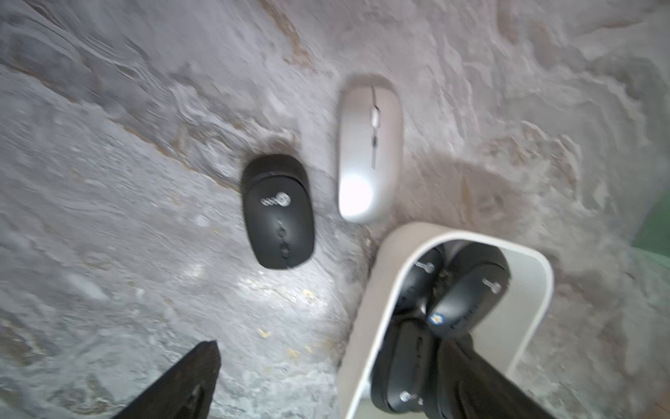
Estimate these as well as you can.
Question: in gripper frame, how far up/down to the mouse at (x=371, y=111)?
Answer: It's 7.2cm up.

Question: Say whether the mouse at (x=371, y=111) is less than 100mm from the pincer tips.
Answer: no

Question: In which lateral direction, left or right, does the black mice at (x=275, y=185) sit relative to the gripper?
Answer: Left, I think.

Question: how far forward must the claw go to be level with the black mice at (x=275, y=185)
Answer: The black mice at (x=275, y=185): 10.9cm.

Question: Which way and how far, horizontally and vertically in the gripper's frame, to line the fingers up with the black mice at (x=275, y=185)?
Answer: Go 4.1cm to the left and 2.4cm up.

